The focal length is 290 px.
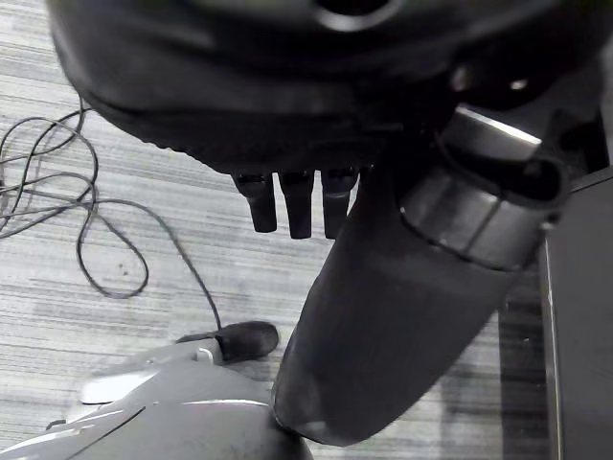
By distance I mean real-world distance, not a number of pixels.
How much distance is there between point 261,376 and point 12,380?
433mm

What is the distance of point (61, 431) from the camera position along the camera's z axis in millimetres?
146

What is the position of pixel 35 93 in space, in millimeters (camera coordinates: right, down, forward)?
(-570, -298, 574)

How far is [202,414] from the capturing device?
165 millimetres

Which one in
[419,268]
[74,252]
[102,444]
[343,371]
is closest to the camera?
[419,268]

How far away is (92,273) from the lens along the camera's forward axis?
0.550 m

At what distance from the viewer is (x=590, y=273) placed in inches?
15.04

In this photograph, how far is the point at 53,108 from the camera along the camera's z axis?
1.895 feet

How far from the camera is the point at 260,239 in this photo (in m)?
0.623

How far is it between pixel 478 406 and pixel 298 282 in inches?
20.17

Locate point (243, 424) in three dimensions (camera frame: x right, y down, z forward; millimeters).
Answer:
(-41, 97, 156)

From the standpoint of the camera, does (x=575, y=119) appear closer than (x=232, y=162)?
Yes

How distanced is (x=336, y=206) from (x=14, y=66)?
0.830 meters

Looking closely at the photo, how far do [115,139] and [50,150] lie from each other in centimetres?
11.8

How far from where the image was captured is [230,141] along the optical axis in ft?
0.208

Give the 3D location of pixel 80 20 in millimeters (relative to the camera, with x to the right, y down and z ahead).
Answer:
(-34, -32, 41)

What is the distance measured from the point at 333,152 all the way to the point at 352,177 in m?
0.052

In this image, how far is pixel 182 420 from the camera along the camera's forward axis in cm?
15.9

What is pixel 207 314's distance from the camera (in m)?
0.579

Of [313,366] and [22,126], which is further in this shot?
[22,126]

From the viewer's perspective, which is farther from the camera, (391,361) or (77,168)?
(77,168)

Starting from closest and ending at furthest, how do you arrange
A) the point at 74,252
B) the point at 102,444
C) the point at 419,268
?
the point at 419,268
the point at 102,444
the point at 74,252

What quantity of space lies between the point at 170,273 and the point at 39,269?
0.735 feet
